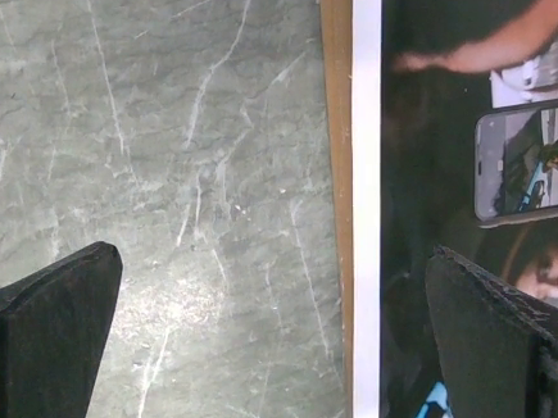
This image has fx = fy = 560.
Q1. As seen in the photo, which lies farther from the camera: the surface at (185, 409) or the surface at (80, 99)? Use a full sentence.
A1. Of the surface at (185, 409) and the surface at (80, 99), the more remote from the camera is the surface at (185, 409).

Q2. is the surface at (107, 158) behind the surface at (541, 342) depth-wise
A2. Yep.

Q3. Distance, the surface at (185, 409) to the surface at (403, 208) (cm)? A rough figure will do. Use a full sentence.
A3. The real-world distance between the surface at (185, 409) and the surface at (403, 208) is approximately 18 cm.

Q4. What distance separates the surface at (250, 89) from the surface at (107, 158) (cm)? A rough figure will do. Use a full sentence.
A4. From the surface at (250, 89) to the surface at (107, 158) it is 9 cm.

Q5. How much further from the lens than the surface at (250, 89) is the surface at (448, 417) (cm)? A rough figure will do. Use a full sentence.
A5. How much farther the surface at (448, 417) is than the surface at (250, 89) from the camera: 6 cm.

